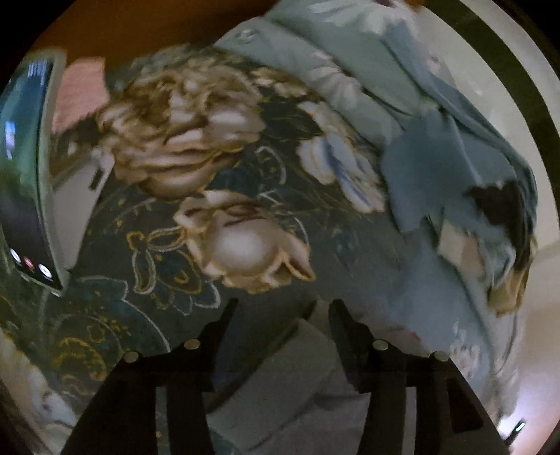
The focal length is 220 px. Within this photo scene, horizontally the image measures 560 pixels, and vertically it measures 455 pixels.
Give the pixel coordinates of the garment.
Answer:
[290,377]

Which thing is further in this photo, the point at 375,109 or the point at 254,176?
the point at 375,109

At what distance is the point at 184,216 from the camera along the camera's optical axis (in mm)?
167

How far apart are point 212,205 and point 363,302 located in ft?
0.589

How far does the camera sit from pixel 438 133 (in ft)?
0.686

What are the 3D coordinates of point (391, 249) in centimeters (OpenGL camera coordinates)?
(14.1, -0.4, -25.6)

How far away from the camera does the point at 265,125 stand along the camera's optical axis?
0.228 meters

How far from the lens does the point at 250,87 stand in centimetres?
23.7

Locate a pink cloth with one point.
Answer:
(78, 95)

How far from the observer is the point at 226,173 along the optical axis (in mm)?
193

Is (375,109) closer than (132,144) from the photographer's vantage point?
No

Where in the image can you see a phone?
[21,196]

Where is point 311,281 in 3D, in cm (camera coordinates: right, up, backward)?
(2.6, -3.4, -19.8)

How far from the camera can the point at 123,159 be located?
15.0cm

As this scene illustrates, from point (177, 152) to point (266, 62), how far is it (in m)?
0.235

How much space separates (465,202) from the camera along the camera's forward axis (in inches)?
9.89

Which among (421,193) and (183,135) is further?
(421,193)

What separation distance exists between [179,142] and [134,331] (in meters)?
0.175

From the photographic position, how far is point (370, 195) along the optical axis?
0.269 meters

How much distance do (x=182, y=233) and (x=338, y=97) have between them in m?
0.294
